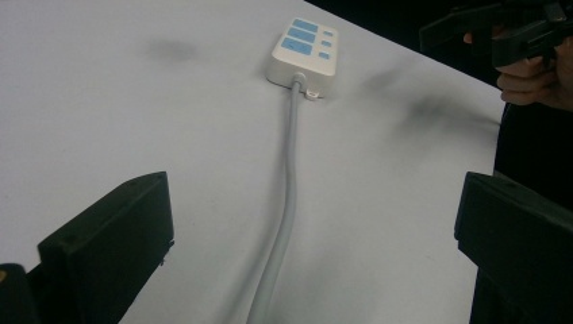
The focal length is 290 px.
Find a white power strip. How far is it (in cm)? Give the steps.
Position in the image: (304, 51)
Edge pixels: (275, 48), (335, 68)
Size in the image = √((335 - 275)² + (68 - 48)²) = 63 px
Physical size ≈ 7.0 cm
Depth = focal length · physical size / size in the image = 290 · 7.0 / 63 = 32.2 cm
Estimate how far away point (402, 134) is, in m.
0.312
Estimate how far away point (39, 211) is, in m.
0.158
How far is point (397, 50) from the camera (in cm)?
51.4
